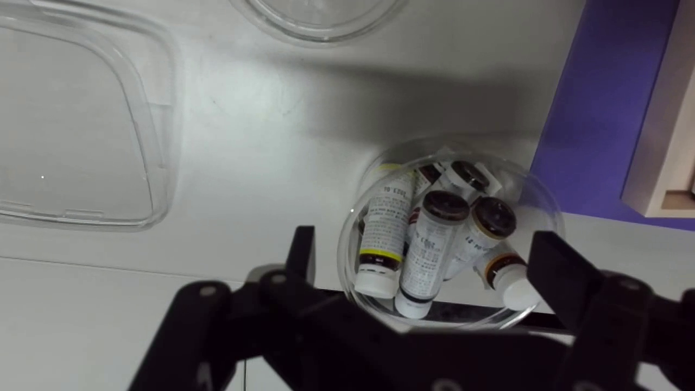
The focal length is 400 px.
**How wide does the hand have to open to take the vial at (445, 205)? (in cm)**
Approximately 2.2cm.

**From the camera, how far is the small white-labelled bottle at (382, 243)? (in cm)**
22.0cm from the camera.

**How long would a straight line from the small white-labelled bottle at (382, 243) to the vial at (445, 205) be? (in cm)**
4.0cm

**Before I do anything, I need to know how wide the small white-labelled bottle at (382, 243) is. (in cm)**
The small white-labelled bottle at (382, 243): about 2.3cm.

**Report the longest visible dimension of the small white-labelled bottle at (382, 243). (in cm)**
I'd put the small white-labelled bottle at (382, 243) at 6.7cm.

